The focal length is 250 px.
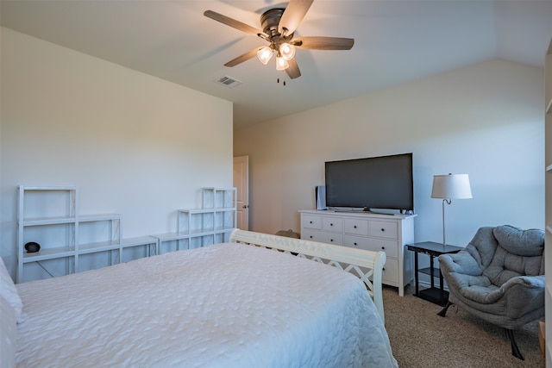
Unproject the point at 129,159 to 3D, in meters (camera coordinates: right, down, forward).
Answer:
(-1.74, -0.29, 3.02)

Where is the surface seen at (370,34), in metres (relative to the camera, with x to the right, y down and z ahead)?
(0.84, -1.34, 2.26)

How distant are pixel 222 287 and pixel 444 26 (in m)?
2.67

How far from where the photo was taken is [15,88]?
2.32 meters

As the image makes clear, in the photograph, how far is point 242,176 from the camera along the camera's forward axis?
561 centimetres

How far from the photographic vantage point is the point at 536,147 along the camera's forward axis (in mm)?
2523

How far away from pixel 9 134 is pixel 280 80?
2.77m

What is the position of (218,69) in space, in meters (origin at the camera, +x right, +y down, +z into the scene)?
(-0.67, -1.34, 2.97)

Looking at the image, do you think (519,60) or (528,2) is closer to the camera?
(528,2)

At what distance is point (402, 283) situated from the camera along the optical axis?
115 inches

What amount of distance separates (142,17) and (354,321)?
269cm

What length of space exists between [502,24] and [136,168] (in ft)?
12.7

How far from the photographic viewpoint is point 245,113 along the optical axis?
4.67 metres

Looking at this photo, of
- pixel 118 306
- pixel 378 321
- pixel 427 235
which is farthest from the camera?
pixel 427 235

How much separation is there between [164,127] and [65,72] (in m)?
1.07

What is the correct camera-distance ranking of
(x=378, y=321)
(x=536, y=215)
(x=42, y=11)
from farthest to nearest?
(x=536, y=215) → (x=42, y=11) → (x=378, y=321)

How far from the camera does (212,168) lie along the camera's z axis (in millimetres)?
3875

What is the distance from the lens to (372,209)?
3646mm

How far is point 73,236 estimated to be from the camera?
2.57 meters

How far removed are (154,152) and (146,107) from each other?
1.88 feet

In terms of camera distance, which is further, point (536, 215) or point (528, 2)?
point (536, 215)

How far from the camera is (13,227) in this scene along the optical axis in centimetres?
228
